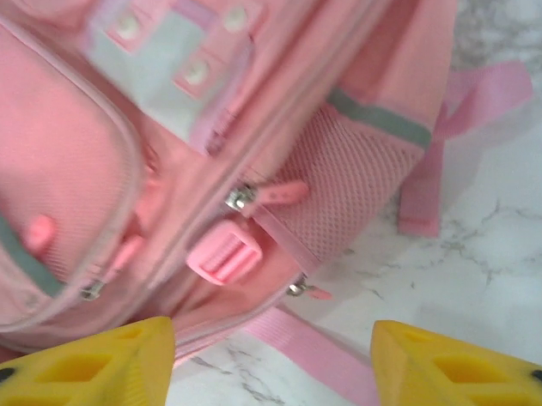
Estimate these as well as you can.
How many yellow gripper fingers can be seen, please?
Two yellow fingers
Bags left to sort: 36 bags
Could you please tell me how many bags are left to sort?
There are 36 bags left to sort.
closer to camera: the pink buckle at <223, 255> or the strap at <326, 358>? Tell me briefly.
The pink buckle, I think.
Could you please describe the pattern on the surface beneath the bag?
It is white with grey, marble-like veining.
How much distance separates the camera from the spot at <265, 244>? Tell me briefly.
Roughly 0.185 meters from the viewpoint.
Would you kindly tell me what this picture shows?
A pink backpack with zips, straps and a mesh side pocket lies on a marbled surface, with yellow gripper fingers at the bottom edge.
